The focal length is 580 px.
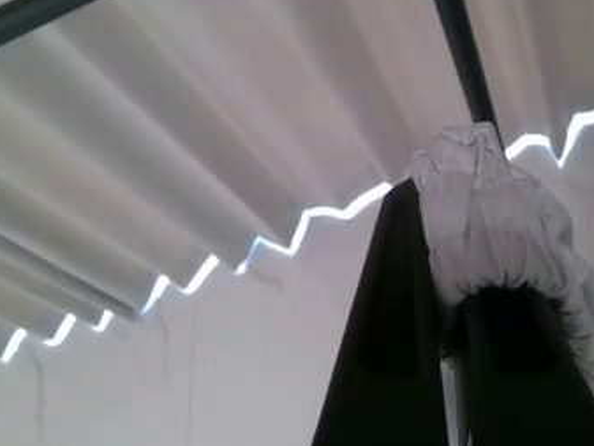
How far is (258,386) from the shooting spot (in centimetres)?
151.5

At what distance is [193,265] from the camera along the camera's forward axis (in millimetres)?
1778

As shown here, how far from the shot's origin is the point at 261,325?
5.281 feet

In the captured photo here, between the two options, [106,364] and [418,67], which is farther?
[106,364]

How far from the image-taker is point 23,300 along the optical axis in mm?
1799

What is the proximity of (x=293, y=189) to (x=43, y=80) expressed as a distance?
0.67 meters

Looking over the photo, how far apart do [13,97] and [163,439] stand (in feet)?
3.00

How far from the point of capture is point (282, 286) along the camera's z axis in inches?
64.72

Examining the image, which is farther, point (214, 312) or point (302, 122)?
point (214, 312)

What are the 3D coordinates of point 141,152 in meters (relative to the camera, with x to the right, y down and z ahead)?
(-0.353, -0.165, 1.391)

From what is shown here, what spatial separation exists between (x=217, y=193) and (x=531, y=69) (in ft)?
2.75

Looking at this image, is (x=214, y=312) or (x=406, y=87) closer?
(x=406, y=87)

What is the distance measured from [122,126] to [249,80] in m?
0.30

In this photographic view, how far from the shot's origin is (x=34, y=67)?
119.0 centimetres

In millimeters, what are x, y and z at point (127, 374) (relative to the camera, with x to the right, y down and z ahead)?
(-480, 439, 1749)

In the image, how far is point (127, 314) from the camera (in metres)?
1.84

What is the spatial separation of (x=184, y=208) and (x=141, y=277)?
0.35 metres

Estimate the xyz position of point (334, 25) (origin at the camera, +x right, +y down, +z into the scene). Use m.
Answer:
(0.080, -0.411, 1.179)

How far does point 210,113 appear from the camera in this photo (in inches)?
53.69

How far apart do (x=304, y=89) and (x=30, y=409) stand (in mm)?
1308

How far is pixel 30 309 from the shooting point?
72.41 inches
